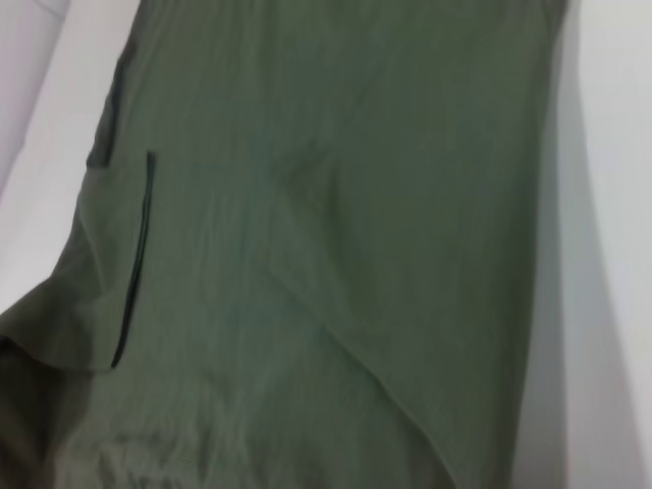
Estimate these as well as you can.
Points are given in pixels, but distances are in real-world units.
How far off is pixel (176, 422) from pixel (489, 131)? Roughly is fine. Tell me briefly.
I get 9 inches.
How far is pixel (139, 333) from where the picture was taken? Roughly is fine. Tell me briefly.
Maybe 17 inches.
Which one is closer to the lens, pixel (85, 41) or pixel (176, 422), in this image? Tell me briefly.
pixel (176, 422)
